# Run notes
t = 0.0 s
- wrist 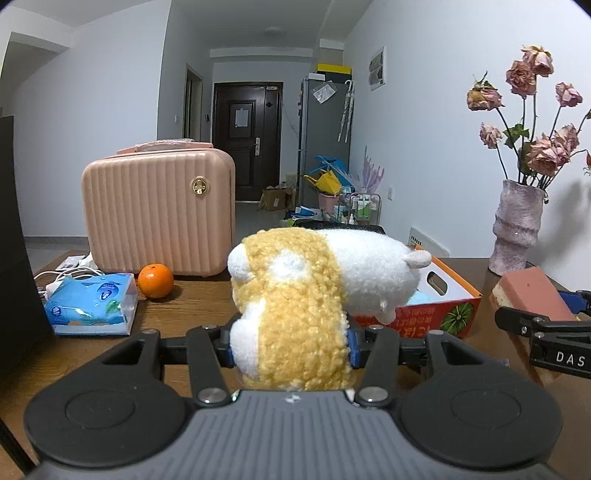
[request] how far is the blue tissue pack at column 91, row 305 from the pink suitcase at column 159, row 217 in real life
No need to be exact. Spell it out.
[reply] twenty centimetres
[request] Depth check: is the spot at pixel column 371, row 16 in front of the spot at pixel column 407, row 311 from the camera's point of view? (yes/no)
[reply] no
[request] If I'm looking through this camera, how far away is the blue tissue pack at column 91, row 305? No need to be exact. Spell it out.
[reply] thirty centimetres
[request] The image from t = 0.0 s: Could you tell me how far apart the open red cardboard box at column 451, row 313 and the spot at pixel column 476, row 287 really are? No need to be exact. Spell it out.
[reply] twenty-six centimetres
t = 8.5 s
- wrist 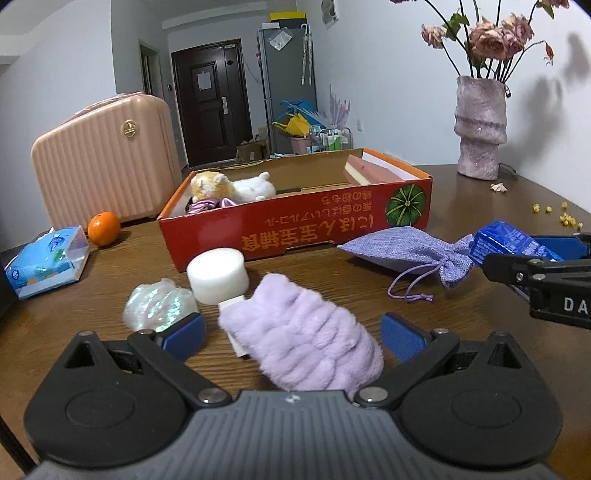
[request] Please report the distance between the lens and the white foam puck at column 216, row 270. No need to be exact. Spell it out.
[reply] twenty-five centimetres
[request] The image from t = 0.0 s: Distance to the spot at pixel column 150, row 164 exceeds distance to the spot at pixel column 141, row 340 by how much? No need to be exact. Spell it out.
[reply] thirty-two centimetres
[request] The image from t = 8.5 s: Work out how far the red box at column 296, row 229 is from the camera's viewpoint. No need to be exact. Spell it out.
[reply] thirty centimetres
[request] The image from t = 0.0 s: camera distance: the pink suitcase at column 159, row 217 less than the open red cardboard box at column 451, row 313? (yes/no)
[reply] no
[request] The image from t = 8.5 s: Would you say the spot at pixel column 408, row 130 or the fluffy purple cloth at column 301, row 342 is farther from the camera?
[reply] the spot at pixel column 408, row 130
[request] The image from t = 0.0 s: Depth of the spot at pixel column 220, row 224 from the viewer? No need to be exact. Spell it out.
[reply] forty-six centimetres
